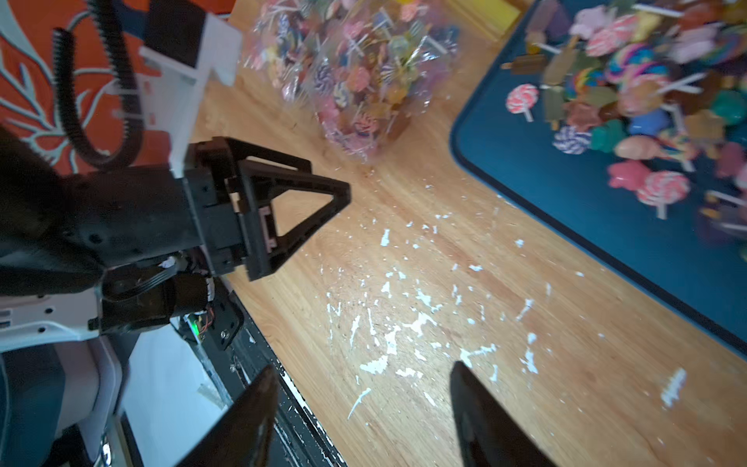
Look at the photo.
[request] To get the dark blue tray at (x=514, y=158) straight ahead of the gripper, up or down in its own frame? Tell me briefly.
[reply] Go up.
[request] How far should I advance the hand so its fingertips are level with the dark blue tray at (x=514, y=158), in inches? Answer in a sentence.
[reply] Along the gripper's pointing direction, the dark blue tray at (x=514, y=158) lies ahead of the fingertips by 7.5 inches.
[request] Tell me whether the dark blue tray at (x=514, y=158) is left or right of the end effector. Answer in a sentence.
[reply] Horizontally, the dark blue tray at (x=514, y=158) is offset from the gripper to the right.
